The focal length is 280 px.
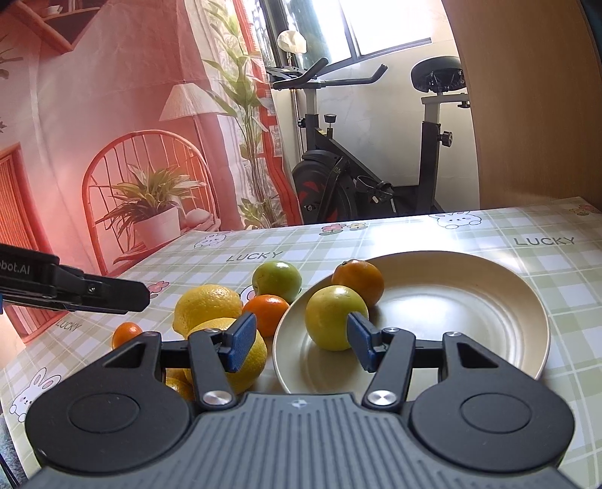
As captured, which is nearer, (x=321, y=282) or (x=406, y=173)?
(x=321, y=282)

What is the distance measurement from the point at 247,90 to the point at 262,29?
0.890m

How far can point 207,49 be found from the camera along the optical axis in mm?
766

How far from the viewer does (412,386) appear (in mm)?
143

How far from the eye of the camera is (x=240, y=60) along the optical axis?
902 mm

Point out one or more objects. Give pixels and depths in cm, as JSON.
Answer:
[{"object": "plant", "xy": [150, 203], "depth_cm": 67.7}, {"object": "dark orange", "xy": [359, 276], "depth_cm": 21.5}, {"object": "tangerine", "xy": [266, 308], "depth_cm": 22.2}, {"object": "green fruit", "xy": [276, 280], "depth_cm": 25.4}, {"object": "yellow-green fruit", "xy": [333, 315], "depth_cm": 18.0}, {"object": "beige plate", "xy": [470, 300], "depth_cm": 19.2}]

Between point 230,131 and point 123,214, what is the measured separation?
1.516 ft

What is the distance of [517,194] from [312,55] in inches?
58.29

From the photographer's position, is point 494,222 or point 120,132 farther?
point 120,132

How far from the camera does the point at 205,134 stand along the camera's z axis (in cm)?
79.0

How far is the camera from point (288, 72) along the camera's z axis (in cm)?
109.9

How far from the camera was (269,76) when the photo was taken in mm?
1064

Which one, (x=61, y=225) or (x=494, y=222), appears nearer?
(x=494, y=222)

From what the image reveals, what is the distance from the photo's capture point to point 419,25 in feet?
2.945

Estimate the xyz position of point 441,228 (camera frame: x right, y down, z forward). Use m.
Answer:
(0.193, -0.029, 0.342)

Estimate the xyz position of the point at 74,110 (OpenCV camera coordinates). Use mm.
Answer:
(-567, -357, 482)

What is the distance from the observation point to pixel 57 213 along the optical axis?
0.493 metres

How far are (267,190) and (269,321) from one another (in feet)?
3.147
